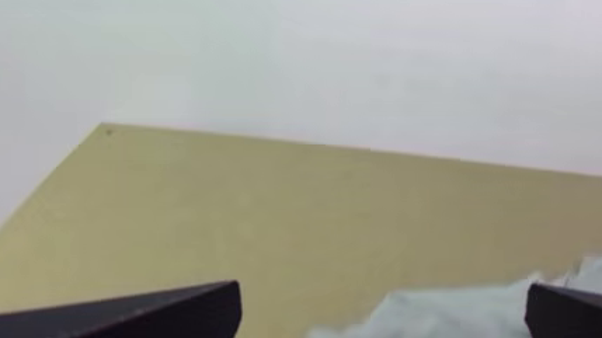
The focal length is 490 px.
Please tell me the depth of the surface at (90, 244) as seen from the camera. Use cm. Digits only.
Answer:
36.7
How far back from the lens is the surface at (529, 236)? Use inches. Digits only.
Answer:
16.6
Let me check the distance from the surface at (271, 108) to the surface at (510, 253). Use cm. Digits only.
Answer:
31.0
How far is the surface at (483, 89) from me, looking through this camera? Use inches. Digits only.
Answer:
21.1
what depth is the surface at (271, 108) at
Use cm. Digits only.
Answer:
56.2
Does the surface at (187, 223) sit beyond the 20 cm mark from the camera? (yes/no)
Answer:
Yes
